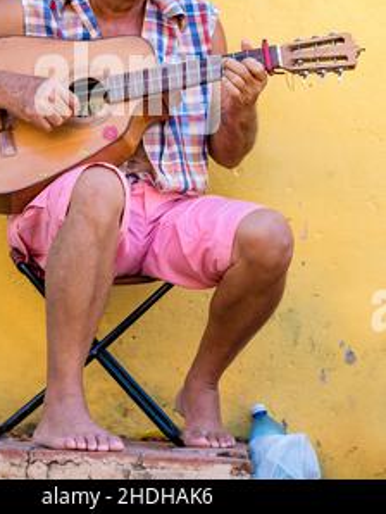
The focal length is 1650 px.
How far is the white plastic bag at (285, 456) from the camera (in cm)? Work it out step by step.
Endpoints: (249, 456), (317, 456)
Real size ~ 17.9 cm
Apparent size = 317 - 249 = 68 px
Distance from the camera = focal length * real size / apparent size = 1650 * 17.9 / 68 = 434.3 cm
